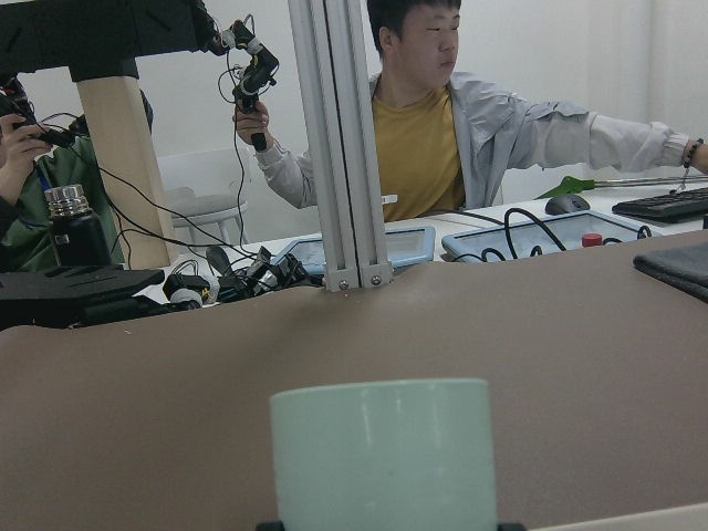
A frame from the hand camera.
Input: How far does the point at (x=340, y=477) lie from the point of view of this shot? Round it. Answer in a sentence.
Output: I'd estimate 0.12 meters.
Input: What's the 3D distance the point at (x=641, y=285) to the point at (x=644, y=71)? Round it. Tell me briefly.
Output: 2.11 meters or so.
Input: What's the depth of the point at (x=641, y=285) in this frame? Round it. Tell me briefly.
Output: Close to 0.45 meters.
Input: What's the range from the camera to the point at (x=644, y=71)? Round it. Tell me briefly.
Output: Looks like 2.14 meters.
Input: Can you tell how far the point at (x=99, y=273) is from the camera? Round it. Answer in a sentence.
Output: It's roughly 0.64 meters from the lens.
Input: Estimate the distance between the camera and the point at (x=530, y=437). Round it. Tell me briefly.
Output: 0.28 meters.
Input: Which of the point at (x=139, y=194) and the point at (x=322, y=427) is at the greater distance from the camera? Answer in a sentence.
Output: It's the point at (x=139, y=194).
